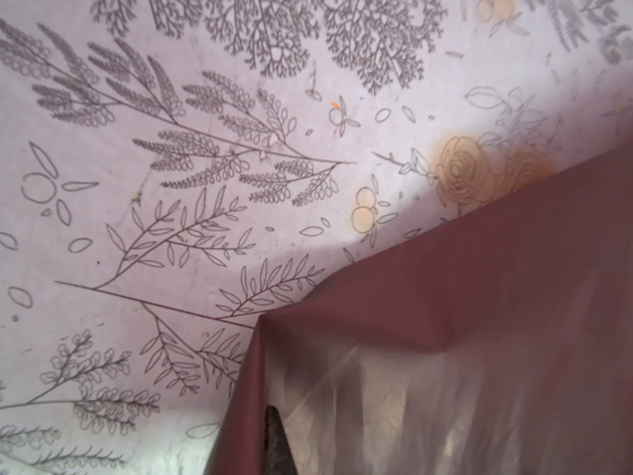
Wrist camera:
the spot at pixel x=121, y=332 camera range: 8 centimeters
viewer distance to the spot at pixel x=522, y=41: 15 centimeters
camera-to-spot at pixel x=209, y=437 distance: 9 centimeters
